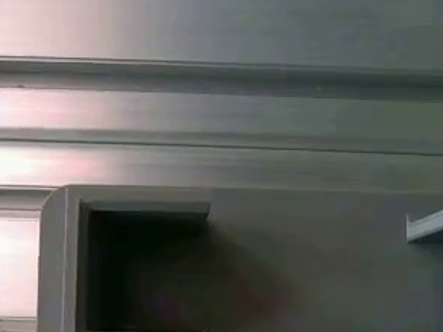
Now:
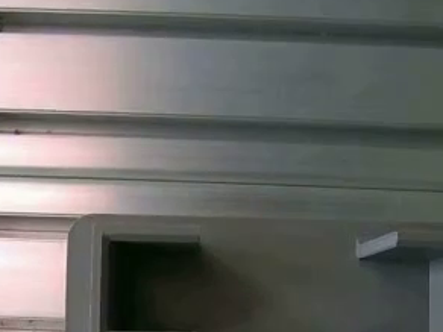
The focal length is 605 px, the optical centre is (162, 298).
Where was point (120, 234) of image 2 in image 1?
[104, 203]
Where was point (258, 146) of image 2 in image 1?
[281, 101]
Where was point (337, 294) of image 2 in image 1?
[383, 287]
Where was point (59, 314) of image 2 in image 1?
[31, 312]
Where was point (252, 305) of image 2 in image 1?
[275, 300]
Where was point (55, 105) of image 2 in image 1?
[26, 50]
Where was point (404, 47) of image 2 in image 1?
out of view
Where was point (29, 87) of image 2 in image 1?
out of view
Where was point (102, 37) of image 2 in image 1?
out of view
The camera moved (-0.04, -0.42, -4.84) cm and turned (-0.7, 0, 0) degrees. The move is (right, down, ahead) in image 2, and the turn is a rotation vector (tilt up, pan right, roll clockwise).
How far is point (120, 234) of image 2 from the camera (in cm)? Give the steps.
In image 1: (104, 203)
Lens distortion: small
Without the rotation = (104, 203) rotated by (0.7, 0, 0) degrees = (104, 195)
Shift in y = 195 − 234 = -39 px
Pixels from centre = 195 − 298 = -103 px
Depth = (focal length × move down − pixels from centre × move ahead) / shift = (605 × (-0.42) − (-103) × (-4.84)) / (-39) = (-254.1 − 498.52) / (-39) = -752.62 / (-39) = 19.3 cm
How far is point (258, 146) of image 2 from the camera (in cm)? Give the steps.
In image 1: (281, 101)
Lens distortion: small
Without the rotation = (281, 101) rotated by (0.7, 0, 0) degrees = (281, 93)
Shift in y = 93 − 146 = -53 px
Pixels from centre = 93 − 298 = -205 px
Depth = (focal length × move down − pixels from centre × move ahead) / shift = (605 × (-0.42) − (-205) × (-4.84)) / (-53) = (-254.1 − 992.2) / (-53) = -1246.3 / (-53) = 23.5 cm
